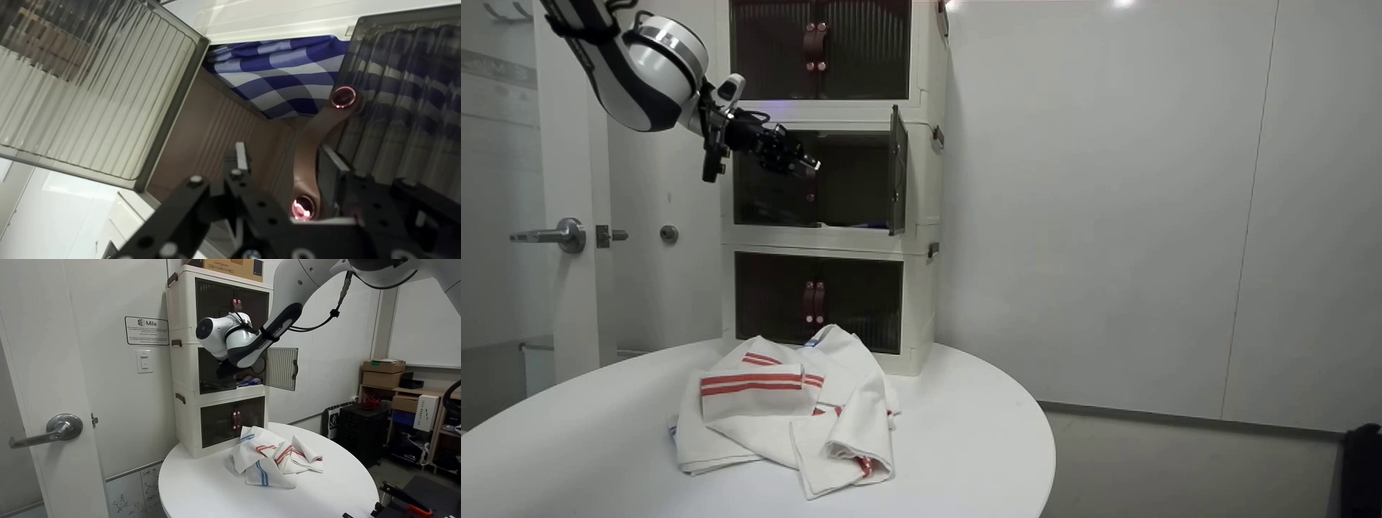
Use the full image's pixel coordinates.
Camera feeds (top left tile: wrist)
Distance of the blue-and-white checked cloth at [277, 71] from the lens? [inches] Answer in a sentence.
Answer:
Measured from the camera, the blue-and-white checked cloth at [277, 71] is 12.0 inches away.
Distance of the brown strap handle at [306, 154] from the lens? [inches] Answer in a sentence.
Answer:
Measured from the camera, the brown strap handle at [306, 154] is 6.4 inches away.
Distance of the spot at pixel [282, 90] from the lens? [inches] Answer in a sentence.
Answer:
Measured from the camera, the spot at pixel [282, 90] is 14.4 inches away.
Distance of the spot at pixel [272, 150] from the lens? [inches] Answer in a sentence.
Answer:
Measured from the camera, the spot at pixel [272, 150] is 19.8 inches away.
Distance of the spot at pixel [28, 211] from the lens? [inches] Answer in a sentence.
Answer:
Measured from the camera, the spot at pixel [28, 211] is 74.9 inches away.
Distance of the spot at pixel [247, 16] from the lens? [inches] Answer in a sentence.
Answer:
Measured from the camera, the spot at pixel [247, 16] is 10.5 inches away.
Would you say the spot at pixel [20, 176] is behind the spot at pixel [261, 60], depth-wise, from the camera's view? Return a boolean.
Answer:
True
